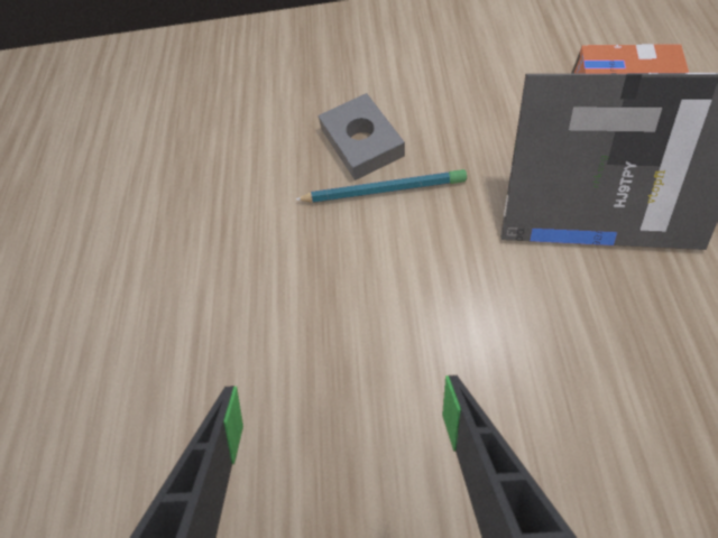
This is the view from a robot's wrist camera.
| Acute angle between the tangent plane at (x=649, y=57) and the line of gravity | 90° |
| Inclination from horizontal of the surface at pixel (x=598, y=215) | 55° |
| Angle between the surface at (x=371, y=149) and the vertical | 89° |
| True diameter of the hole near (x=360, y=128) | 0.022 metres |
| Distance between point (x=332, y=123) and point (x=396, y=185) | 0.074 metres |
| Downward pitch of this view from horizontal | 64° |
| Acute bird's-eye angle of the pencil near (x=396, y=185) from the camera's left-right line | 6° |
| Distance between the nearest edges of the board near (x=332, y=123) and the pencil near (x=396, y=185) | 0.008 metres |
